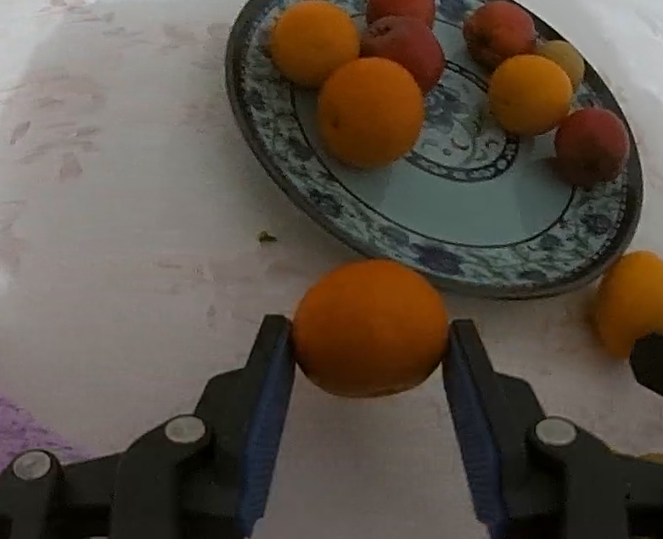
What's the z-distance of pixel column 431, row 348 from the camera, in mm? 111
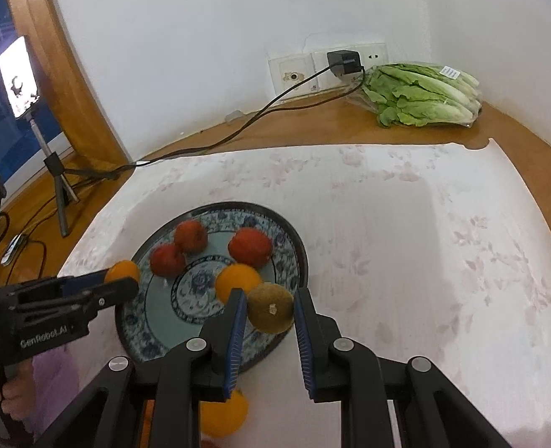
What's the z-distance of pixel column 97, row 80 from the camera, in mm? 344
